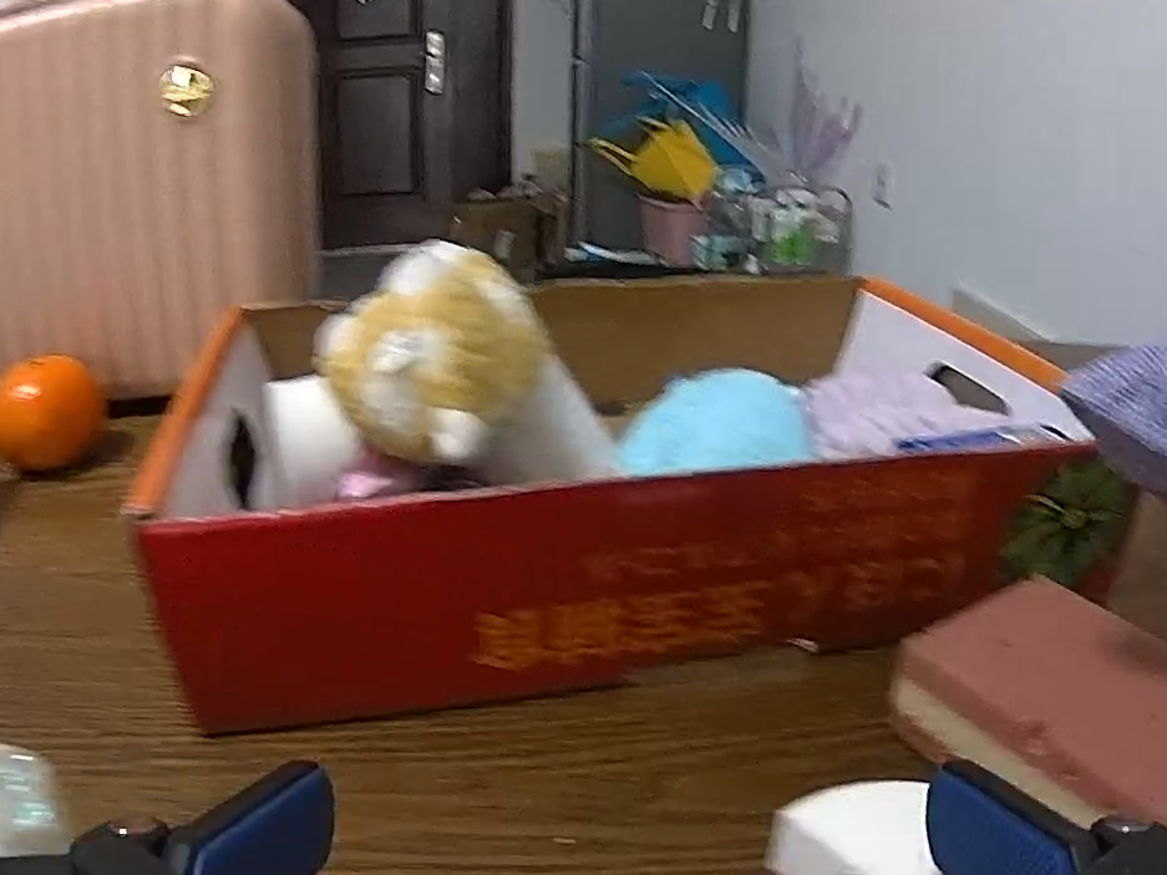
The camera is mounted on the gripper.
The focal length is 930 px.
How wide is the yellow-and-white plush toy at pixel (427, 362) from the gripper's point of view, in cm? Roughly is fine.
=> 5 centimetres
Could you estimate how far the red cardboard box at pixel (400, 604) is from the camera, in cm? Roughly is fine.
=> 24 centimetres
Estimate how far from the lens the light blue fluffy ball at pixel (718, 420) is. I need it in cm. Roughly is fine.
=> 33 centimetres
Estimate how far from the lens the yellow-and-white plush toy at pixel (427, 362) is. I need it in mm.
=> 244 millimetres
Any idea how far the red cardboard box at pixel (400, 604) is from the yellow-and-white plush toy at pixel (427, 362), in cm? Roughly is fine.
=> 7 centimetres
